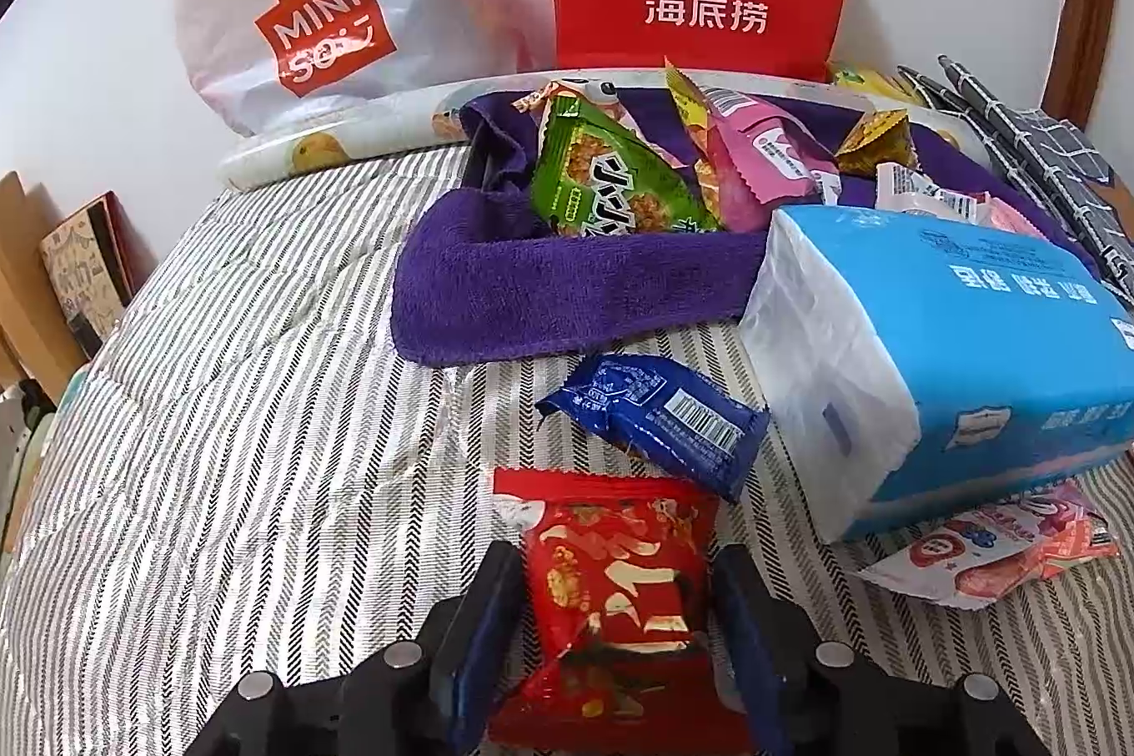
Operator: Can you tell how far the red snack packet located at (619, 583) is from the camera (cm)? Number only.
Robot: 9.6
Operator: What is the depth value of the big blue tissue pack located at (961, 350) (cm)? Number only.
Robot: 9.5
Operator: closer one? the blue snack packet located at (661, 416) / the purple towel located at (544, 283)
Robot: blue snack packet
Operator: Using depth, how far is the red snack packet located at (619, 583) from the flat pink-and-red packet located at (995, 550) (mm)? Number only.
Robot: 90
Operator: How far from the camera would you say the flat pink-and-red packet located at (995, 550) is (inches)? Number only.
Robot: 3.8
